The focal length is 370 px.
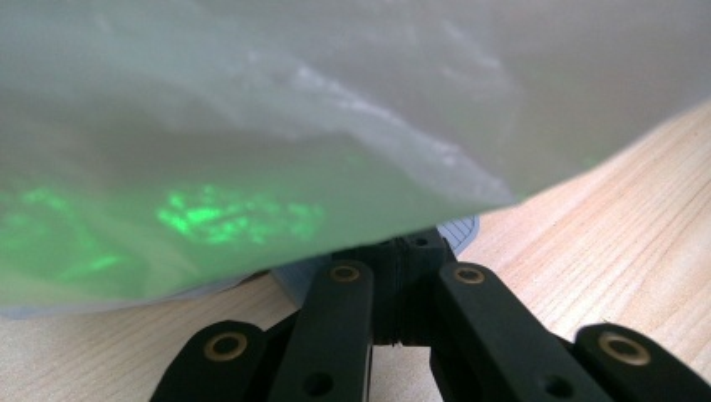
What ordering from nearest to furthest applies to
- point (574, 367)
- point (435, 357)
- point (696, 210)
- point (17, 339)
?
point (574, 367), point (435, 357), point (17, 339), point (696, 210)

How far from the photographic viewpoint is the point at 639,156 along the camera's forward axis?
0.180 metres

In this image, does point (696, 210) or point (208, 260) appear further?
point (696, 210)

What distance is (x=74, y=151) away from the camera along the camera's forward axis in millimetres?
79

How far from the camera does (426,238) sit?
85 mm

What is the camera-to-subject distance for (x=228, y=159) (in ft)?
0.260

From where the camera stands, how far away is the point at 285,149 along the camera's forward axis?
0.259 ft

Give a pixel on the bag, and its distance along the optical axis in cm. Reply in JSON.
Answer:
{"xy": [252, 126], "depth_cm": 7.9}

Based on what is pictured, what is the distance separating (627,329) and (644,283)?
0.103 metres

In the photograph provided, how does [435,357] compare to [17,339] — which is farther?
[17,339]

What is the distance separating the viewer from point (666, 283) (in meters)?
0.140

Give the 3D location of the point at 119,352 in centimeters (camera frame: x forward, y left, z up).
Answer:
(10.0, 6.6, -4.2)

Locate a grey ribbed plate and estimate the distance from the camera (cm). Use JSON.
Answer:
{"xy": [460, 231], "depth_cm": 12.0}

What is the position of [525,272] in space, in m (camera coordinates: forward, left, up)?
(0.132, -0.062, -0.026)

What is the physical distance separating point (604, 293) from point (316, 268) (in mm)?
110

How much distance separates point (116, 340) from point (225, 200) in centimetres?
6.0

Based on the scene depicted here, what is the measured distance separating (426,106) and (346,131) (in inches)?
0.79

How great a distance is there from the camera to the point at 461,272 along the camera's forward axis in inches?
2.93

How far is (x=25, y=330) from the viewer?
0.326 feet
